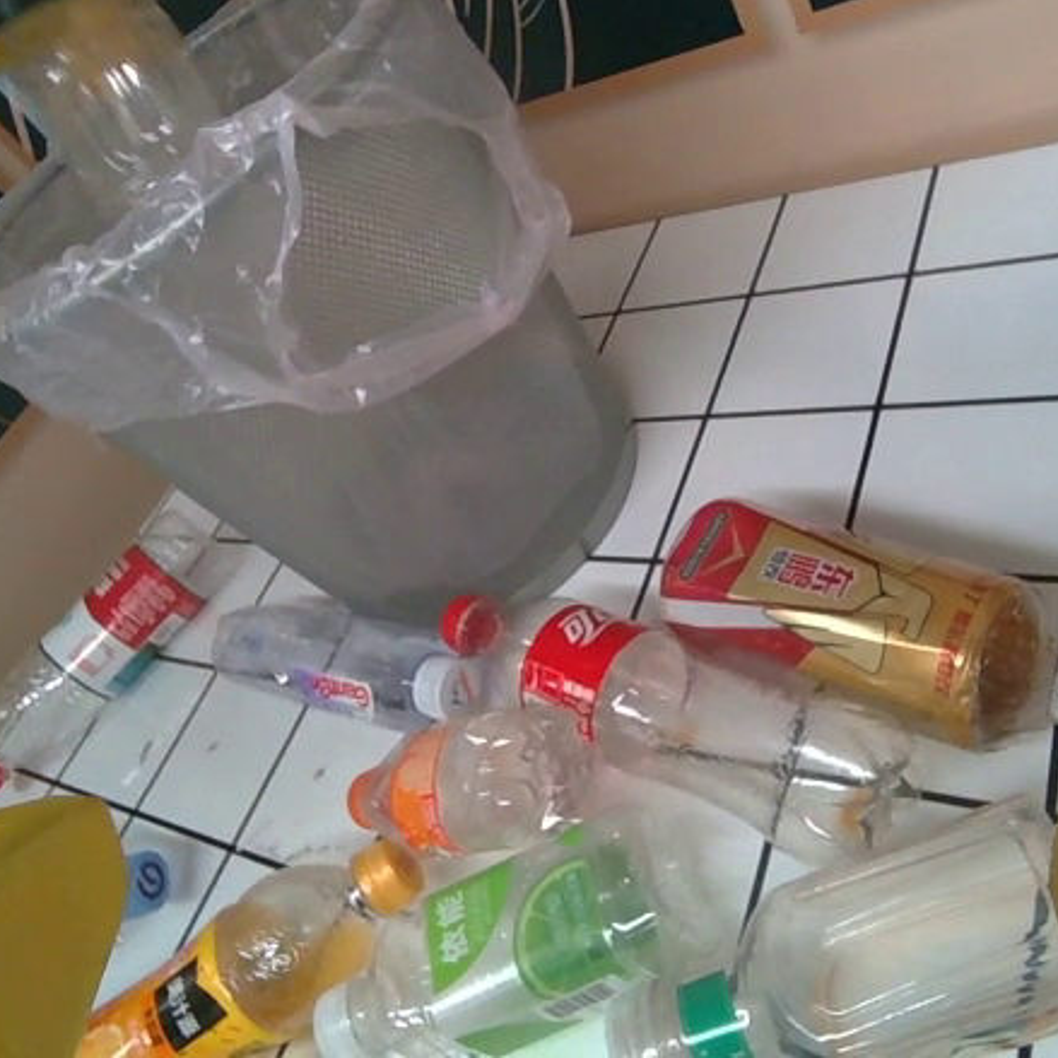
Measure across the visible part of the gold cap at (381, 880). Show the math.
Physical size ≈ 2.6 cm
Endpoints: (364, 898), (408, 854)
Apparent size = √((408 - 364)² + (898 - 854)²) = 62 px
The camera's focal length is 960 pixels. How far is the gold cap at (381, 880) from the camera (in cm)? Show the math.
Depth = focal length · physical size / apparent size = 960 · 2.6 / 62 = 40.3 cm
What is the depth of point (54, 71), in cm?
33.6
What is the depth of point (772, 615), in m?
0.371
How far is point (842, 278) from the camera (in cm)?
56.9
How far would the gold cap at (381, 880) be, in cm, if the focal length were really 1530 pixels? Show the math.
Depth = focal length · physical size / apparent size = 1530 · 2.6 / 62 = 64.2 cm
